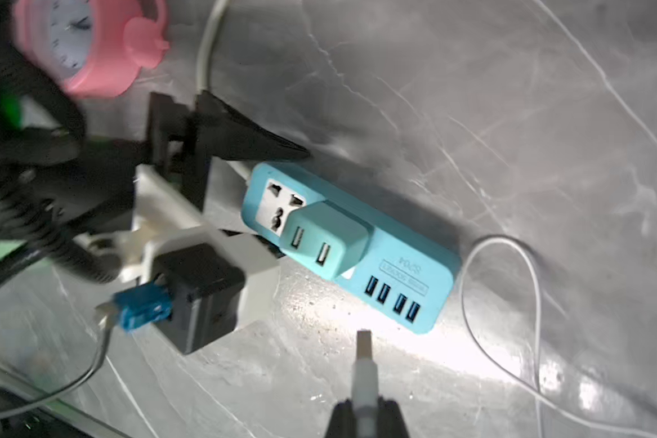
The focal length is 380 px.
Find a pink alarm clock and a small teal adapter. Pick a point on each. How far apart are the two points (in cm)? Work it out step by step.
Pink alarm clock: at (85, 34), depth: about 31.9 cm
Small teal adapter: at (325, 228), depth: about 21.6 cm
Difference across the image: about 25.8 cm
Depth difference = 31.9 - 21.6 = 10.3 cm
Straight-line distance = sqrt(difference across the image^2 + depth difference^2) = sqrt(25.8^2 + 10.3^2) = 27.8 cm
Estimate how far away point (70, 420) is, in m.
0.449
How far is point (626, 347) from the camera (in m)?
0.230
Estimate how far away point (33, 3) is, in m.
0.326
